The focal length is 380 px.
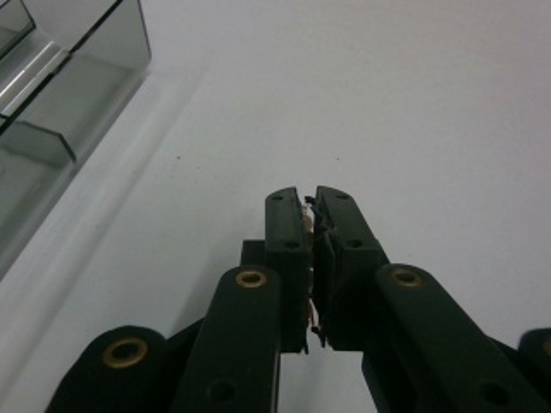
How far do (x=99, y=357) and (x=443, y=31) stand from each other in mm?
233

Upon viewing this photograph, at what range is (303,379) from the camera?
119 millimetres

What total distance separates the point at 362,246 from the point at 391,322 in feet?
0.058

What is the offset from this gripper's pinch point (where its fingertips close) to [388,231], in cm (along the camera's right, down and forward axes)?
(3.6, 0.2, 3.4)

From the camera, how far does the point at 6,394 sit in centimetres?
10.9

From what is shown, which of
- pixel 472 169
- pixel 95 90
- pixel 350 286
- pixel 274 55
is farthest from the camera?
pixel 274 55

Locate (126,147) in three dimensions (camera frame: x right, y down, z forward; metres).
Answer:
(-0.063, -0.025, 0.156)

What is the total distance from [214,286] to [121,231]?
4.1 cm

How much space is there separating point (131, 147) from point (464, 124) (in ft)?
0.502

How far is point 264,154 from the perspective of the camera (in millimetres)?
161

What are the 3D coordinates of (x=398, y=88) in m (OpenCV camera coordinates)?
(0.061, -0.059, 0.187)

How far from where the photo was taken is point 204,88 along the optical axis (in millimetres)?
176

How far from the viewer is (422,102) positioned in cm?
18.4

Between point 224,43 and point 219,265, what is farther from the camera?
point 224,43

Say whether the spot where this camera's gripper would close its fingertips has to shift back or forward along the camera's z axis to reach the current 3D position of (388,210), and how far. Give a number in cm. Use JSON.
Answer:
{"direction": "forward", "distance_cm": 3.9}

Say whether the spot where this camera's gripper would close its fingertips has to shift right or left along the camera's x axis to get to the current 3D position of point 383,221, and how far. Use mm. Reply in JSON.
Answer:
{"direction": "right", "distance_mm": 35}

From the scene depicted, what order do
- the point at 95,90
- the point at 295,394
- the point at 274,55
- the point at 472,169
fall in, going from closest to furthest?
the point at 295,394 < the point at 95,90 < the point at 472,169 < the point at 274,55

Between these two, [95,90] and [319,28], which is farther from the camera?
[319,28]

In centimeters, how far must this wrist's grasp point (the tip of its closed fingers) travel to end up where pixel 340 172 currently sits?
5.4

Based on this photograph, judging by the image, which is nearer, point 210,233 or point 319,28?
point 210,233

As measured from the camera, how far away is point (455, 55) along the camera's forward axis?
0.667ft

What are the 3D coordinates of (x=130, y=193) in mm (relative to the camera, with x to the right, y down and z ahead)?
(-57, -5, 146)

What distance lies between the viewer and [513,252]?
0.148m

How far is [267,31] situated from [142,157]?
10.0 cm

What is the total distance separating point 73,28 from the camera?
17.0 centimetres

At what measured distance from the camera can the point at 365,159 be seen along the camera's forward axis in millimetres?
164
